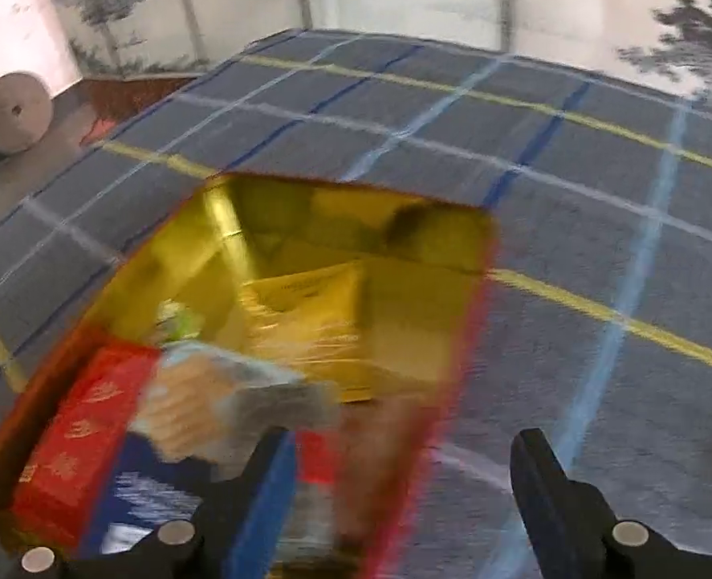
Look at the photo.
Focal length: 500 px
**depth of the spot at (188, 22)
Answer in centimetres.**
133.7 cm

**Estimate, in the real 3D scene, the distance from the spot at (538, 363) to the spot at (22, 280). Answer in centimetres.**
37.5 cm

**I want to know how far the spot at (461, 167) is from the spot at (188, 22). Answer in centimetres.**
139.0 cm

